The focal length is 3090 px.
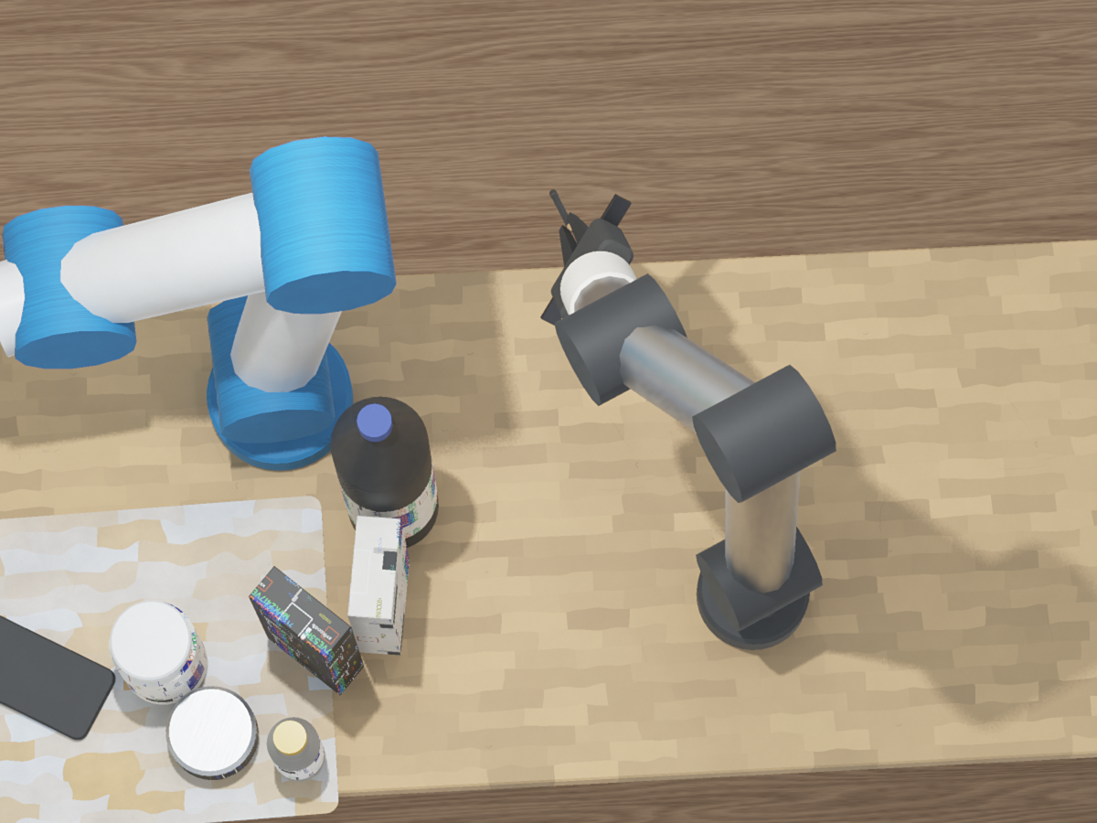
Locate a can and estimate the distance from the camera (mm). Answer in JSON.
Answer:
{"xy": [212, 732], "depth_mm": 2895}

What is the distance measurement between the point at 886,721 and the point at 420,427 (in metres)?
0.55

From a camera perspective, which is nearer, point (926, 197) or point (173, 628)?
point (173, 628)

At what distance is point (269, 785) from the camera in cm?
291.7

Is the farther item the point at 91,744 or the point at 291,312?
the point at 91,744

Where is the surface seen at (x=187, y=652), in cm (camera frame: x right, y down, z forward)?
(-33.1, 22.1, 283.4)

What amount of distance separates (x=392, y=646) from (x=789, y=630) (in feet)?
1.23

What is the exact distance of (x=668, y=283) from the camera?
10.006 ft

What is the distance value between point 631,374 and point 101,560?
662mm

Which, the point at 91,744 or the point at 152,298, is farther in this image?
the point at 91,744

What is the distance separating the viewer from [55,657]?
294.2 cm

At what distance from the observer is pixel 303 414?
2.86 meters

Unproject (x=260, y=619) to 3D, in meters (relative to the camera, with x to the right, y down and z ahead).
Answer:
(-0.266, 0.192, 2.859)

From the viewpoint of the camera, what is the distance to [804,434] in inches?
97.61

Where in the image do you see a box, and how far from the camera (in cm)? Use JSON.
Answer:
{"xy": [307, 630], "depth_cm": 276.4}

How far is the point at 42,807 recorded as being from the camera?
2.91m

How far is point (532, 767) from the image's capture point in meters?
2.92

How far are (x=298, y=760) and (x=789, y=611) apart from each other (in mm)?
484

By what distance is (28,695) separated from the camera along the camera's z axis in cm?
293.3
